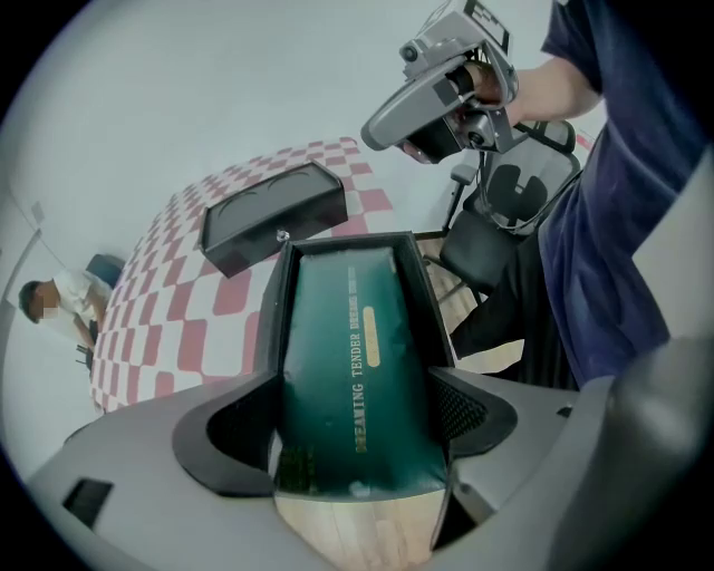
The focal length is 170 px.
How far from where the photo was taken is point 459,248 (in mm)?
651

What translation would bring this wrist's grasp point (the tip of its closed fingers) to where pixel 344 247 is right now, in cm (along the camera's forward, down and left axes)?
(4.7, -9.1, 2.0)

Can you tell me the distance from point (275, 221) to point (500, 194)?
3.371ft

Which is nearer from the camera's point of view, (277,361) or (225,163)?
(277,361)

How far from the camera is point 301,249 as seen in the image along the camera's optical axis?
15.6 cm

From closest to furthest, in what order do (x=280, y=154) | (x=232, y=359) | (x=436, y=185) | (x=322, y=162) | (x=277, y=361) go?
1. (x=277, y=361)
2. (x=232, y=359)
3. (x=322, y=162)
4. (x=280, y=154)
5. (x=436, y=185)

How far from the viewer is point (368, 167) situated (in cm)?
42.5

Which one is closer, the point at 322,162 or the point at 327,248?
the point at 327,248

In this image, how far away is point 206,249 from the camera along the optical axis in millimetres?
199

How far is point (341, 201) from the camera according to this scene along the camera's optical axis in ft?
0.88

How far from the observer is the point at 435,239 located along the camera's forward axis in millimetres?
1304

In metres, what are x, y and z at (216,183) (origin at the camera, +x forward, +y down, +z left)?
(0.494, -0.415, 0.560)

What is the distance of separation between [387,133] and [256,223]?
0.21m

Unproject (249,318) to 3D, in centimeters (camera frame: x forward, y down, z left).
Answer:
(21.9, 4.6, 15.7)

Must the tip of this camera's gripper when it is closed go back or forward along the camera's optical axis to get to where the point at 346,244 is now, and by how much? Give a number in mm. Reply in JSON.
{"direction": "forward", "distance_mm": 46}

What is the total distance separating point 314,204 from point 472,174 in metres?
0.56

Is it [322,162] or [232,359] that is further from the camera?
[322,162]

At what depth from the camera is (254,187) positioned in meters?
0.28

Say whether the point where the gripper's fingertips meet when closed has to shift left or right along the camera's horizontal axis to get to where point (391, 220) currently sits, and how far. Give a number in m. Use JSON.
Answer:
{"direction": "right", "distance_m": 0.057}

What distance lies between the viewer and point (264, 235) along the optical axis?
0.24 metres

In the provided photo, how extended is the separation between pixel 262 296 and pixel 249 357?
91mm

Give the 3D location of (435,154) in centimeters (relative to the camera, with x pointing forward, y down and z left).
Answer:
(13.8, -13.7, -8.1)

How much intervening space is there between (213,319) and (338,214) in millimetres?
276

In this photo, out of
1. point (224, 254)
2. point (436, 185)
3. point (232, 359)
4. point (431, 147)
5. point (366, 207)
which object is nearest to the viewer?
point (431, 147)

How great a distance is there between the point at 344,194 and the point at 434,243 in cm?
123.1

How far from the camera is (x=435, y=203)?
1.03 m

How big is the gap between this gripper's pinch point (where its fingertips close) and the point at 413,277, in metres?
0.08
